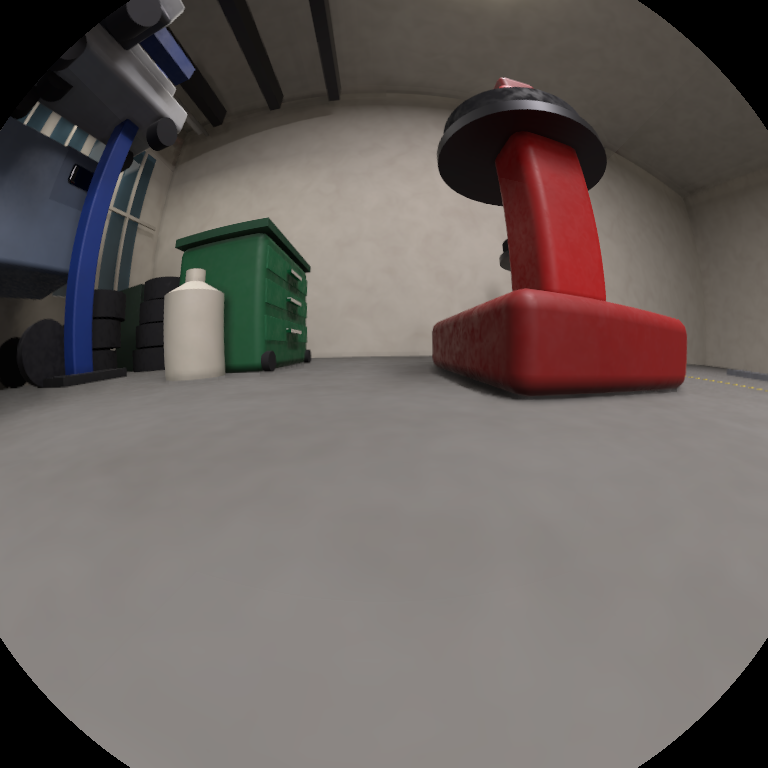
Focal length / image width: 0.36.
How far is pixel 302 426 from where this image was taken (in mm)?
339

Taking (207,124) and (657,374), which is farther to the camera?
(207,124)

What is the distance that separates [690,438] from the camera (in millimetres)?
185

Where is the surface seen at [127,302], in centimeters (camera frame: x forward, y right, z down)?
(183.5, -255.3, -81.1)

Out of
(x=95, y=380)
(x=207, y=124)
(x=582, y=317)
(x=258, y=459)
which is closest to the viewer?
(x=258, y=459)

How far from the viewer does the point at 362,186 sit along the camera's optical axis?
2966 mm

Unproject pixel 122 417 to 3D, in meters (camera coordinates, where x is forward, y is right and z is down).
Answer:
(0.335, -0.465, 0.060)

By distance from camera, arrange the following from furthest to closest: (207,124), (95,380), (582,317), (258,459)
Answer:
(207,124), (95,380), (582,317), (258,459)

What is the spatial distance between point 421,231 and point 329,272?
1.251m

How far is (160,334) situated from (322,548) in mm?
2643

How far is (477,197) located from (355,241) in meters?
2.298

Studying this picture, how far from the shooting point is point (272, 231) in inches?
45.20

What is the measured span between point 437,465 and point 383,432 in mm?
106

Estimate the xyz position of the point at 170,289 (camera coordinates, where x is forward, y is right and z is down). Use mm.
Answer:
(1910, -1955, -865)

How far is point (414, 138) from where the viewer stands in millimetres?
2858

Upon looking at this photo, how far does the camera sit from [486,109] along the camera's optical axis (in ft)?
1.704

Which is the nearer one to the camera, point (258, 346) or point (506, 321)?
point (506, 321)

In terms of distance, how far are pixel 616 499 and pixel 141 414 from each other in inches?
25.25

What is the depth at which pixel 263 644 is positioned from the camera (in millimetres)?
59

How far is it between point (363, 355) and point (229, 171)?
11.678 ft

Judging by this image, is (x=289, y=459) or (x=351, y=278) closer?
(x=289, y=459)

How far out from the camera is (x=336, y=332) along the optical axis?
3.214m

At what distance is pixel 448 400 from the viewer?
499mm
